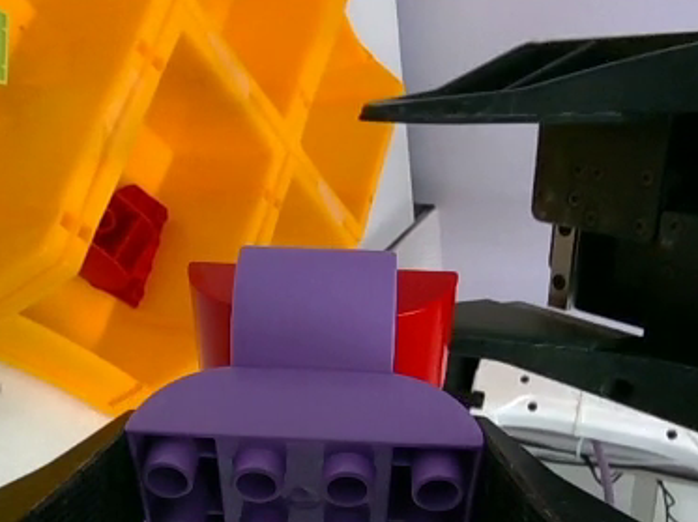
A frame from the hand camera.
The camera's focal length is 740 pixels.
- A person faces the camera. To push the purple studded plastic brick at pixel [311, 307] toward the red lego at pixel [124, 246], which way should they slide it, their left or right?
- right
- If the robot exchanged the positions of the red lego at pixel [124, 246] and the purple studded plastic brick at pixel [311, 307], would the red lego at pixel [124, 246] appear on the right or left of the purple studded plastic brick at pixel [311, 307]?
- right
